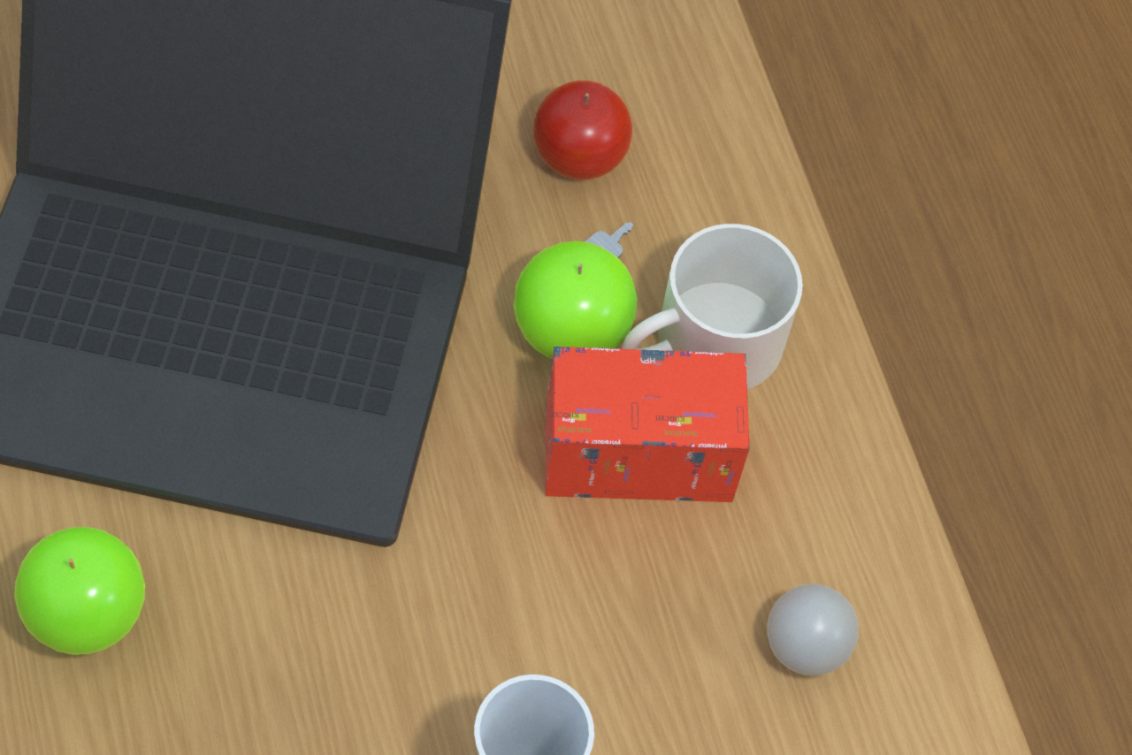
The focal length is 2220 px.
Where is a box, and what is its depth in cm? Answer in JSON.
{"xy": [646, 424], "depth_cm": 138.2}
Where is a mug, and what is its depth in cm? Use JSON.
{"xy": [728, 299], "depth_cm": 151.9}
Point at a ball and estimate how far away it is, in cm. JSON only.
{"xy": [813, 629], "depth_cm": 135.2}
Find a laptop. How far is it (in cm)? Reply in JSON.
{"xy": [241, 247], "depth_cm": 150.1}
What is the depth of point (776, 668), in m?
1.397
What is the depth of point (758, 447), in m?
1.470
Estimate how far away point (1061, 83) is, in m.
2.770
